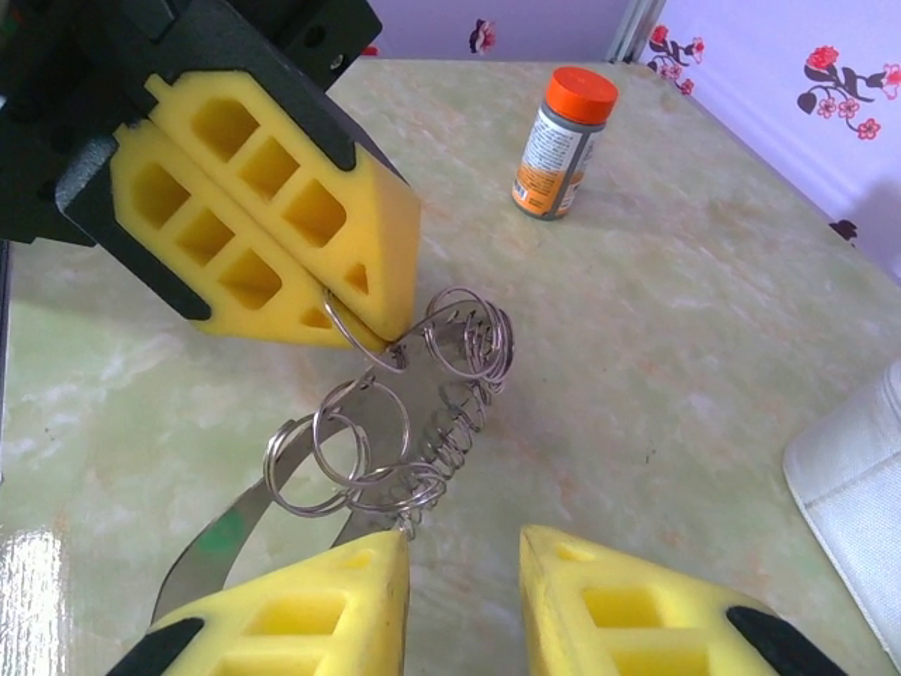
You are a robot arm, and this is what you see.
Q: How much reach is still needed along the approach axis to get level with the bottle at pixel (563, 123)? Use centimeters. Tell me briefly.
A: Around 36.2 cm forward.
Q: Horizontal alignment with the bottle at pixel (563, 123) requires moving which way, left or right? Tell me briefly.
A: Right, I think.
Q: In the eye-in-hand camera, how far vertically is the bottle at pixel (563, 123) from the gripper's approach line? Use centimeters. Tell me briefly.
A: Go 4.8 cm up.
